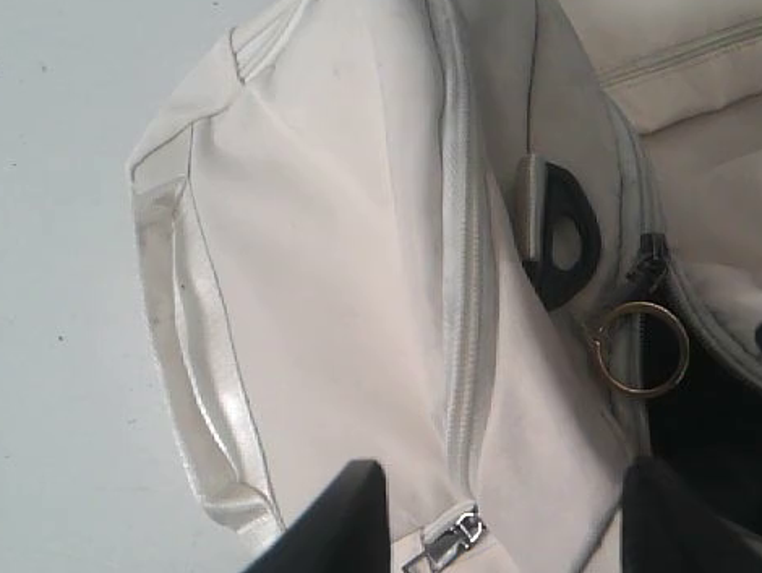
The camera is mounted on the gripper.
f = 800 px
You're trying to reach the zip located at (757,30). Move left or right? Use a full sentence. The zip located at (757,30) is positioned to the gripper's right.
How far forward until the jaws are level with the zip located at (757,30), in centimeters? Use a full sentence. Measured along the approach axis, the fingertips are short of the zip located at (757,30) by 36.2 cm.
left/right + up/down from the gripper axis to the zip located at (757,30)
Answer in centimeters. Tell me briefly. Go 14.3 cm right and 5.7 cm up.
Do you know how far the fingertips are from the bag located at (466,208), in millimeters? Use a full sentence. Right now, the bag located at (466,208) is 102 mm from the gripper tips.
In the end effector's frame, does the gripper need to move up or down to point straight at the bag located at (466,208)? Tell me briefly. Move the gripper up.
